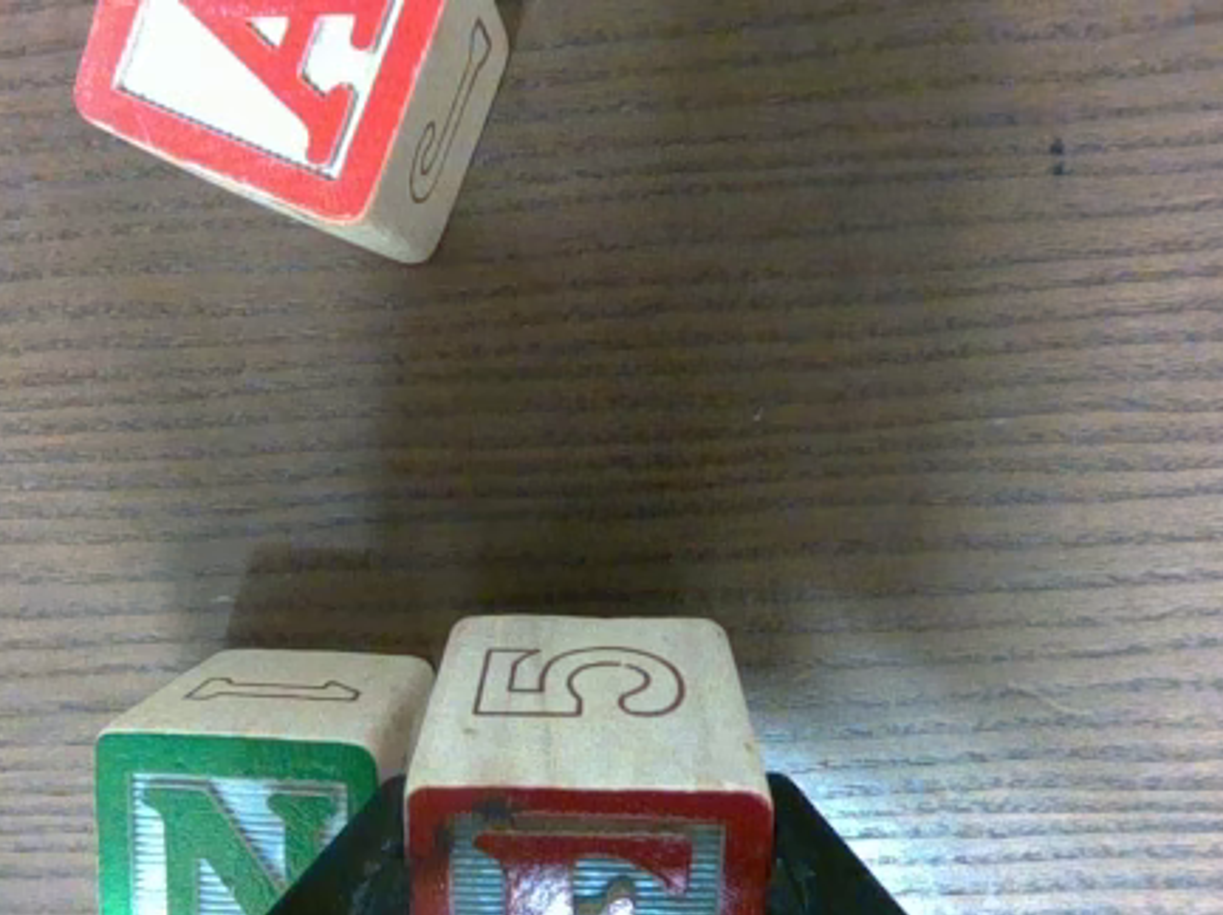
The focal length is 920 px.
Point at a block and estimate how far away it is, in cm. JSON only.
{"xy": [591, 817], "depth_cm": 7.2}
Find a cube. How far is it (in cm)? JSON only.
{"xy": [314, 100], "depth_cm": 8.3}
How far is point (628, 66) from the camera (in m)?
0.110
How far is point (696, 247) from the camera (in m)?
0.112
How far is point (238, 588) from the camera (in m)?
0.121
